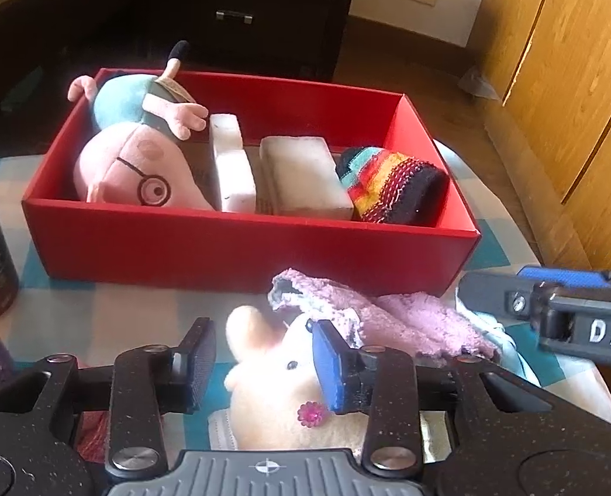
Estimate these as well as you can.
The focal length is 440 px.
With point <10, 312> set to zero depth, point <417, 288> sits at 7 centimeters.
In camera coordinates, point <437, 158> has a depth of 32 centimeters.
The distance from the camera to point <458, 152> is 100 centimeters.
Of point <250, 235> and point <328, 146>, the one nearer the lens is point <250, 235>.
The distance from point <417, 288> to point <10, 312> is 27 centimeters.
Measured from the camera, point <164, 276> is 26 centimeters away.
